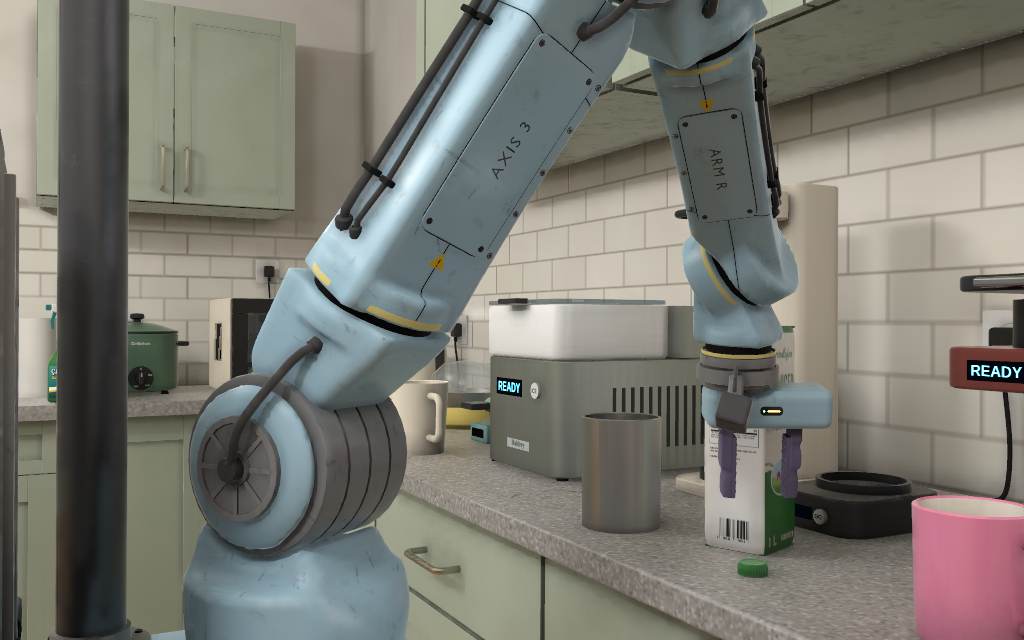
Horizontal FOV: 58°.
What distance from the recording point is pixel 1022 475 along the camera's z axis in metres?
1.149

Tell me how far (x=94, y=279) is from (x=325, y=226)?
107.18 inches

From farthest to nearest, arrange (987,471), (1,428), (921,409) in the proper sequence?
(921,409) > (987,471) > (1,428)

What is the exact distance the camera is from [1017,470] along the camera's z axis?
1.155 meters

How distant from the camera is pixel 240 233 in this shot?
3.249 metres

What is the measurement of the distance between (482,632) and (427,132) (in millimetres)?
829

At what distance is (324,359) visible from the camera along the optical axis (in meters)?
0.568

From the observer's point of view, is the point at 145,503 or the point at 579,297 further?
the point at 145,503

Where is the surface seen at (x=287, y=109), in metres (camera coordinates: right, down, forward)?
(-0.738, -0.692, 3.013)

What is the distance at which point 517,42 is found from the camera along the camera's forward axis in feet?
1.727

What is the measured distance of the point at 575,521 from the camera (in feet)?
3.390

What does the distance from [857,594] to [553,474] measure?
0.582m

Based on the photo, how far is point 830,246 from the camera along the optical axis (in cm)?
123.0

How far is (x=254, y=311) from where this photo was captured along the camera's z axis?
8.623ft

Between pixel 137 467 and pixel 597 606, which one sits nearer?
pixel 597 606

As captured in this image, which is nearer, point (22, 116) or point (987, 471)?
point (987, 471)

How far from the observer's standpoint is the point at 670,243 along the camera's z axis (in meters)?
1.788

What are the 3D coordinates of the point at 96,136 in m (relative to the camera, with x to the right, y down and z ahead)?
(-0.323, -0.143, 0.712)

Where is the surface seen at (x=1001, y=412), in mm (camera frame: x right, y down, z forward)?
(627, 119, 1174)

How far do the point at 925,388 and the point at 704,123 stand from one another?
2.603 feet

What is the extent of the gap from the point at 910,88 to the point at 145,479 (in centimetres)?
218.0

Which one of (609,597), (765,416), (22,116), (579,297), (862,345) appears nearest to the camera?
(765,416)

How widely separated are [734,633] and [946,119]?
84.9 cm
